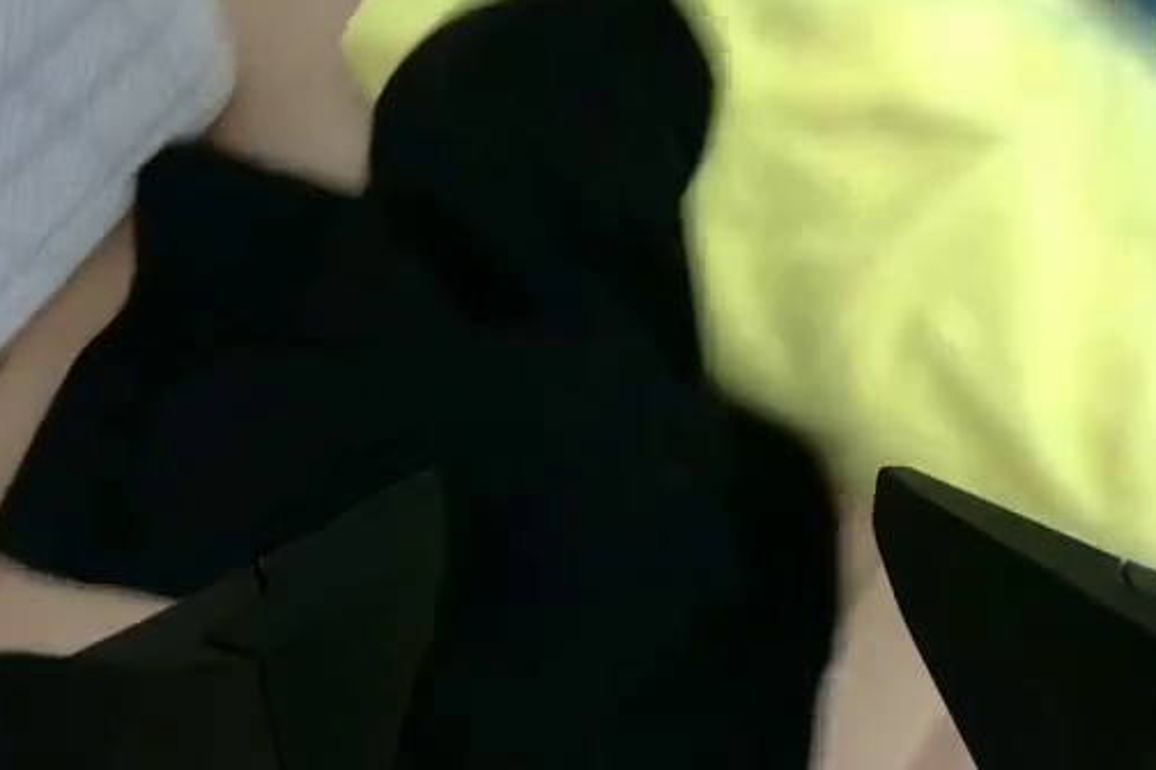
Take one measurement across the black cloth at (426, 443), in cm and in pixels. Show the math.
Physical span ≈ 18.8 cm
Edges: (18, 558), (699, 367)
Apparent span = √((699 - 18)² + (558 - 367)²) = 707 px
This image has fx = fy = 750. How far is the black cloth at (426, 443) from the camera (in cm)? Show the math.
Depth = focal length × physical span / apparent span = 750 × 18.8 / 707 = 19.9 cm
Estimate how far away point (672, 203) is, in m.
0.180
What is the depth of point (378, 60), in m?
0.209
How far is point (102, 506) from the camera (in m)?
0.195
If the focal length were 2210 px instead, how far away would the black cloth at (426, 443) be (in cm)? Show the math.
Depth = focal length × physical span / apparent span = 2210 × 18.8 / 707 = 58.8 cm
